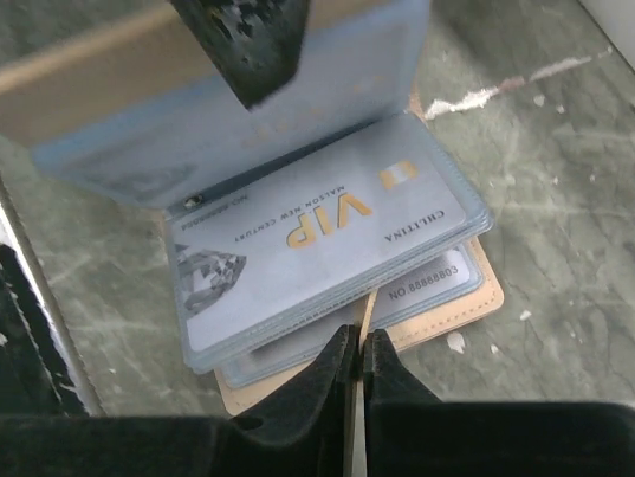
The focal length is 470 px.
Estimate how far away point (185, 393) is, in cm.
17.5
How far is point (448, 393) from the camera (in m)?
0.18
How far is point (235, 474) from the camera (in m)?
0.04
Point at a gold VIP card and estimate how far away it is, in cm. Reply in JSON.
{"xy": [286, 249], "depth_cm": 13.5}
